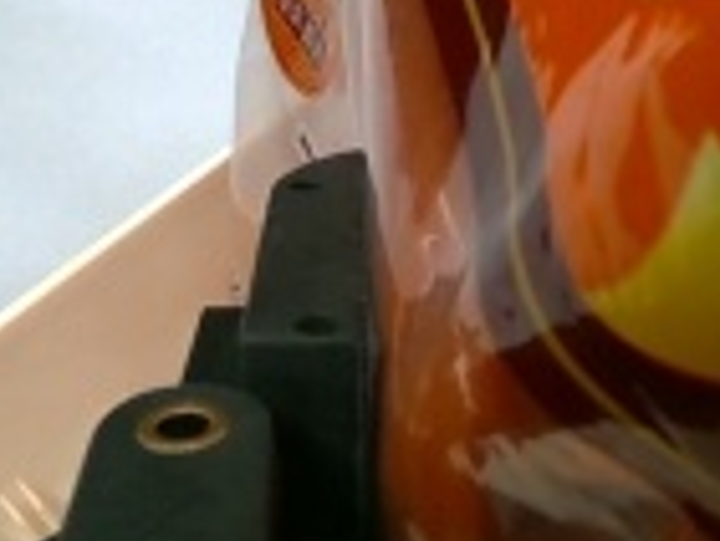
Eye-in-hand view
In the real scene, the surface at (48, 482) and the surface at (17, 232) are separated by 4 inches, point to point.
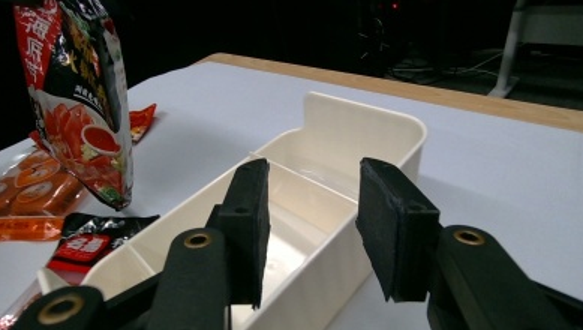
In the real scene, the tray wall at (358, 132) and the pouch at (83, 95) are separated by 9 inches, point to point.
